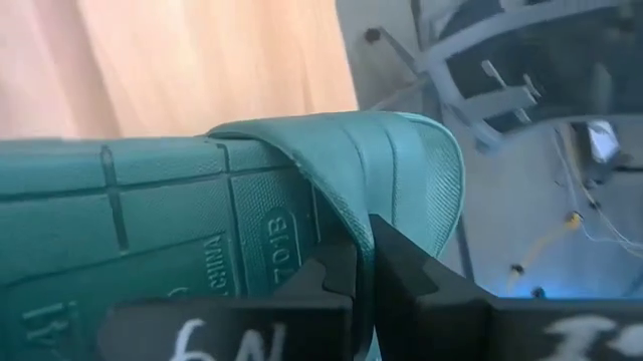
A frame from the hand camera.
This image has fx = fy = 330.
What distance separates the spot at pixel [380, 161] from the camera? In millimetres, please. 111mm
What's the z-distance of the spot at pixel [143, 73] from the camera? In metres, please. 0.222m
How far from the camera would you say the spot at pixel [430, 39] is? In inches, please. 49.8in
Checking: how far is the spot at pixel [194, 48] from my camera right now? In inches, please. 9.4in
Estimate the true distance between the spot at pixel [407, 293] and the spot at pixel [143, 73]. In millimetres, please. 233mm
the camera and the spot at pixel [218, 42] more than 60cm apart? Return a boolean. false
